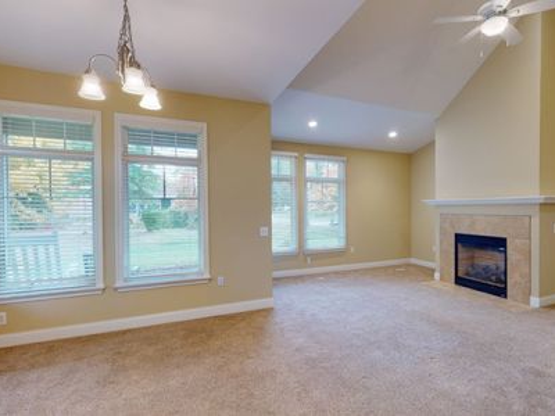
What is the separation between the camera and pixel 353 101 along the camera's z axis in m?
4.70

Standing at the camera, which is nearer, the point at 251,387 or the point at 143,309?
the point at 251,387

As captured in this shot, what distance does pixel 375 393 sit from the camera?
2.27 meters

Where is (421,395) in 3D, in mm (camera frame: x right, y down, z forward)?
(1034, 1345, 2189)

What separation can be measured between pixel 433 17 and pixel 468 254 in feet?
11.7

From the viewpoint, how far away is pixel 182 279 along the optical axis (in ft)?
13.3

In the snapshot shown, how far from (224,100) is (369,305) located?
3259mm

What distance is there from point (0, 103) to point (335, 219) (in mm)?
5083

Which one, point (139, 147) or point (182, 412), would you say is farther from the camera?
point (139, 147)

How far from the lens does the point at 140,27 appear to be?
2.82 metres

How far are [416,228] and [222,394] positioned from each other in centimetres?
587

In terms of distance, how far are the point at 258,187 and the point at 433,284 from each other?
133 inches

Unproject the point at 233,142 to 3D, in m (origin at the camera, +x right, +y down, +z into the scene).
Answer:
(-0.51, -0.82, 4.19)

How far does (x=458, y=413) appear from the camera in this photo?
196cm

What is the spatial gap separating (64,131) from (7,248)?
1.27m

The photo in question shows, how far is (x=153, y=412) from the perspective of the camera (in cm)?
231

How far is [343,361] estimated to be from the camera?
2.78 meters

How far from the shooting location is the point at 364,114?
511 centimetres

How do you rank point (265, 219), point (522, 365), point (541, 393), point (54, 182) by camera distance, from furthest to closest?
1. point (265, 219)
2. point (54, 182)
3. point (522, 365)
4. point (541, 393)

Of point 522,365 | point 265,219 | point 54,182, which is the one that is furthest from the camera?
point 265,219

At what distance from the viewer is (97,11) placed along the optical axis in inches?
106

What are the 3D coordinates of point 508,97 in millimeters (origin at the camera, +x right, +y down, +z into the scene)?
(3299, -1575, 4179)

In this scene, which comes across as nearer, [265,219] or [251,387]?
[251,387]
